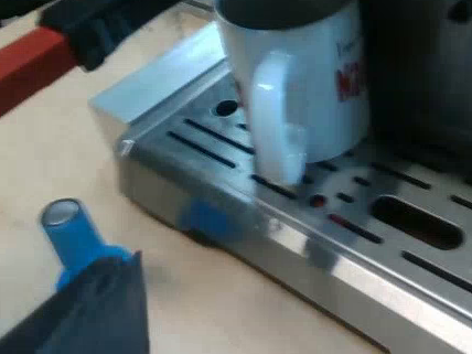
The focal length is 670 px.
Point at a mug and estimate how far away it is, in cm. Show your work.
Position in the image: (299, 70)
Edges: (236, 88), (362, 56)
Apparent size = √((362 - 236)² + (88 - 56)²) = 130 px
True size ≈ 7.5 cm
Distance from the camera = focal length · true size / apparent size = 670 · 7.5 / 130 = 38.7 cm
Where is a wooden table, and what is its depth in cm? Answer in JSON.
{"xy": [12, 180], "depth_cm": 52.8}
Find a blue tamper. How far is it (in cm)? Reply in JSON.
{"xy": [73, 240], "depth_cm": 38.5}
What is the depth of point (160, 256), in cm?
44.3
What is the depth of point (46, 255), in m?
0.459
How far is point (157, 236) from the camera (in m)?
0.457
